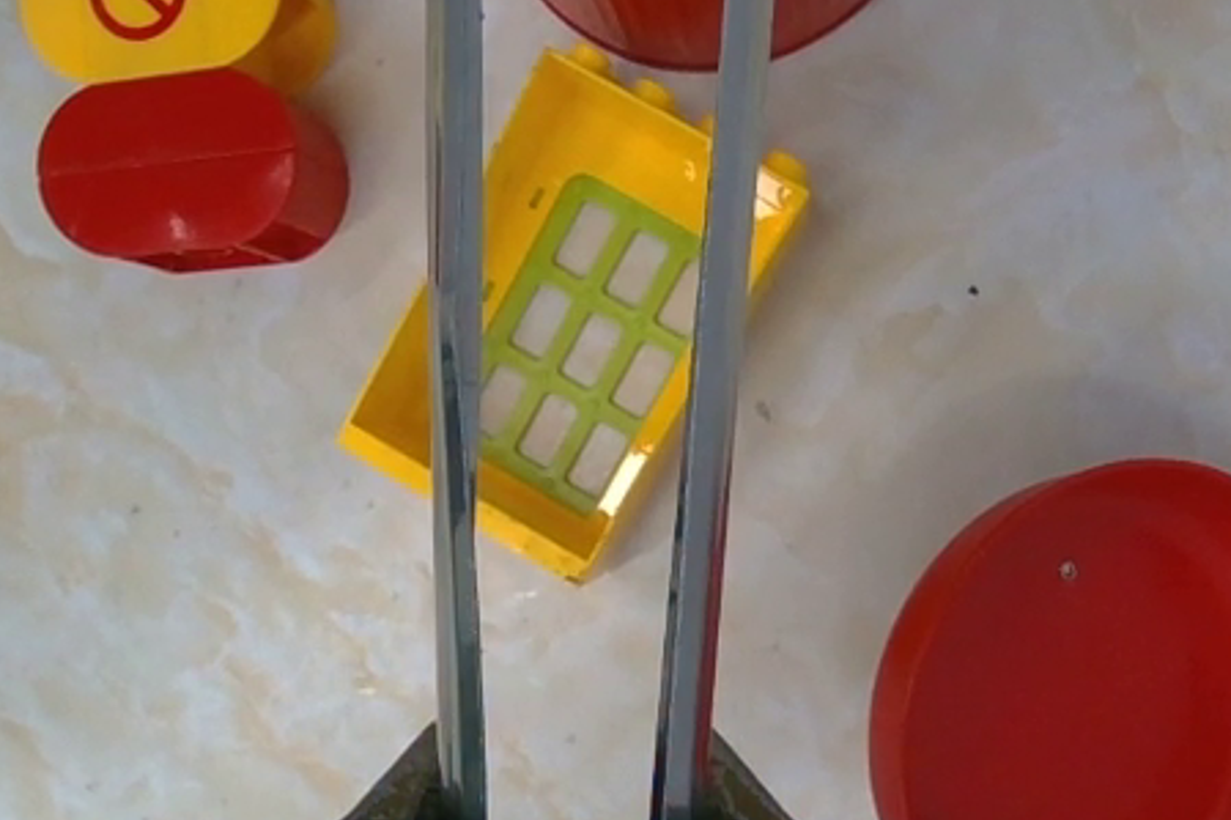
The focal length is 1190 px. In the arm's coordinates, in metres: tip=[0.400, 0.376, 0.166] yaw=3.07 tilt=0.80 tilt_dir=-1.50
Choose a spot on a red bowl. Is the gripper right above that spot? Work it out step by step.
Red bowl: at (1114, 728)
Spot straight below the gripper: (667, 616)
Error right in the picture ~ 0.103 m
Error up in the picture ~ -0.022 m
Picture right, in the arm's axes = (cos(yaw), sin(yaw)) = (cos(3.07), sin(3.07)) = (-0.997, 0.072)
Picture up, in the arm's axes = (-sin(yaw), cos(yaw)) = (-0.072, -0.997)
Move = error right * picture right + error up * picture up = 0.103 * (-0.997, 0.072) + (-0.022) * (-0.072, -0.997) = (-0.101, 0.029) m
Target = tip + move = (0.400, 0.376) + (-0.101, 0.029) = (0.299, 0.405) m
Length of the move = sqrt((-0.101)**2 + 0.029**2) = 0.105 m
Lined up (within 0.02 m)? 0.105 >= 0.02, so no
